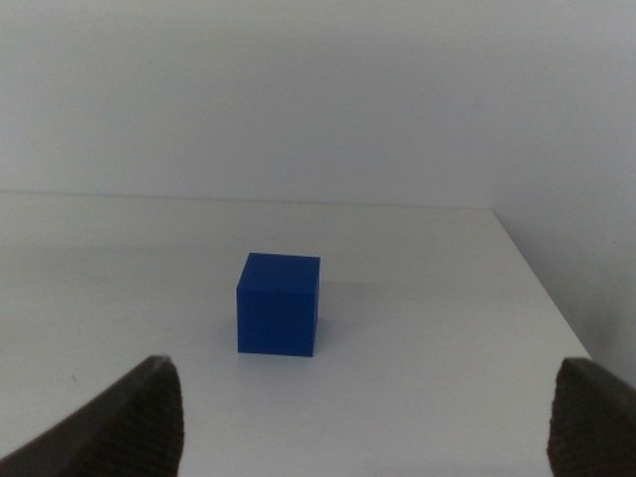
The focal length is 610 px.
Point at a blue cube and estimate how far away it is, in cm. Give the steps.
Location: (276, 290)
Edge pixels: (274, 354), (280, 254)
Apparent span = √((280 − 274)² + (354 − 254)²) = 100 px
Physical span ≈ 7.0 cm
Distance = focal length × physical span / apparent span = 610 × 7.0 / 100 = 42.7 cm
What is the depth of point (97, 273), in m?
0.491
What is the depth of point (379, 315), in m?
0.472
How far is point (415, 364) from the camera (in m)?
0.421
